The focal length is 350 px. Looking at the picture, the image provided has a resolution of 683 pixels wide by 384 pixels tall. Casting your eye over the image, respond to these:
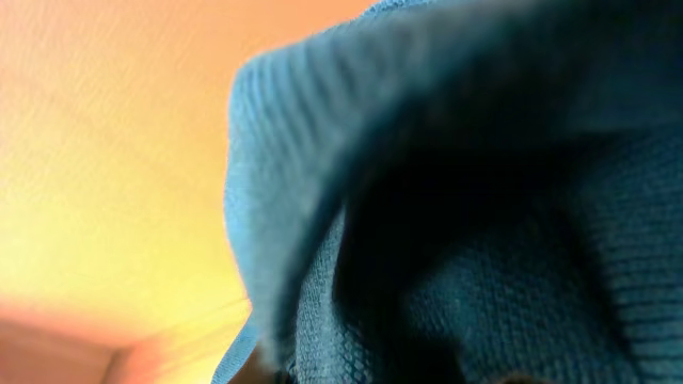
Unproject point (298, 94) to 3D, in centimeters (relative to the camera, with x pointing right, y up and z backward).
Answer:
(-1.0, 2.3, -8.3)

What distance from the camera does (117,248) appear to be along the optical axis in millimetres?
579

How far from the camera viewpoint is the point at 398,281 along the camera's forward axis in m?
0.067

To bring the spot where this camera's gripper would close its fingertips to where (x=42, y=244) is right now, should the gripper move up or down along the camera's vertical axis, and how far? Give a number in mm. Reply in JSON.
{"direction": "down", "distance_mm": 55}

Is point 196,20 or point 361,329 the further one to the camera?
point 196,20

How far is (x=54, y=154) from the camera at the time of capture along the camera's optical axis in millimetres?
418

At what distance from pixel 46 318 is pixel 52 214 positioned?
1.613 feet

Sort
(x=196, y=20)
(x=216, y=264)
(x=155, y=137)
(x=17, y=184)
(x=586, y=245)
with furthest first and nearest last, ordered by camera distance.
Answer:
1. (x=216, y=264)
2. (x=17, y=184)
3. (x=155, y=137)
4. (x=196, y=20)
5. (x=586, y=245)

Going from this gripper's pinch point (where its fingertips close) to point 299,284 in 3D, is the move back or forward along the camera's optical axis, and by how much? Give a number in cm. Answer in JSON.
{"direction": "back", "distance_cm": 2.1}

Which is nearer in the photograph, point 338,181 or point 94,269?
point 338,181

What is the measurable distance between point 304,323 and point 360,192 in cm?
2.9

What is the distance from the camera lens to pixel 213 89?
1.145 feet

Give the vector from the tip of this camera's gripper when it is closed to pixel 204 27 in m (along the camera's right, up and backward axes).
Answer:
(-0.117, 0.179, -0.207)

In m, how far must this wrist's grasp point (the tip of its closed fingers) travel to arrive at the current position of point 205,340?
0.744

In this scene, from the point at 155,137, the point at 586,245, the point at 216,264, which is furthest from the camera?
the point at 216,264

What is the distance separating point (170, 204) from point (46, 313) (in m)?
0.600

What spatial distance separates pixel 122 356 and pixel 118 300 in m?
0.349

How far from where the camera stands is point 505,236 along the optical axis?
2.48 inches

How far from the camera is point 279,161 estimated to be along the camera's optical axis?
8.4 cm

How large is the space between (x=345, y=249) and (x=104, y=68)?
0.373 meters

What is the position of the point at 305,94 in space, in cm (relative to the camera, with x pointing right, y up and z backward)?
(-0.8, 2.3, -8.2)

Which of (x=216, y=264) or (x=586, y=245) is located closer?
(x=586, y=245)

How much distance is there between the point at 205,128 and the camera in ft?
1.270

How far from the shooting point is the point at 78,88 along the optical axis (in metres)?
0.348

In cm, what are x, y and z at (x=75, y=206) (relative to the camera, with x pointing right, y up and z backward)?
(-38.0, -2.2, -49.6)

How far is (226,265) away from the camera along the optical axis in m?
0.613

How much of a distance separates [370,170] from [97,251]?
0.669 meters
